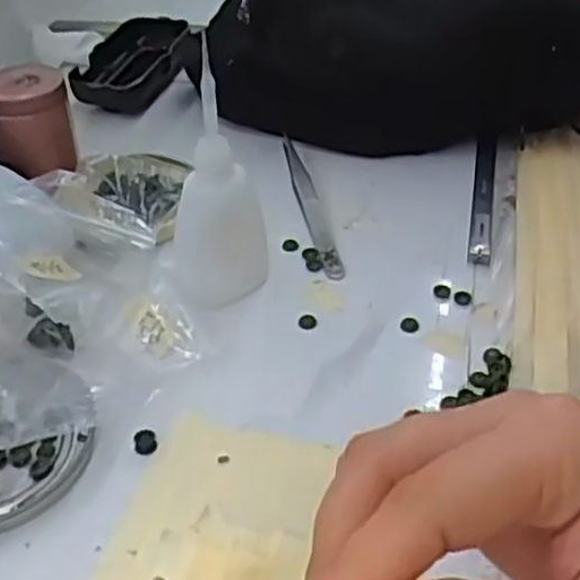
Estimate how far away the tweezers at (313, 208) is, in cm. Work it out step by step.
Edge pixels: (286, 136), (339, 279)
True size across the line of sight: about 8.5 cm
Apparent size = sqrt((339 - 286)^2 + (279 - 136)^2) = 153 px
Focal length: about 810 px
Depth = focal length * true size / apparent size = 810 * 8.5 / 153 = 45.0 cm
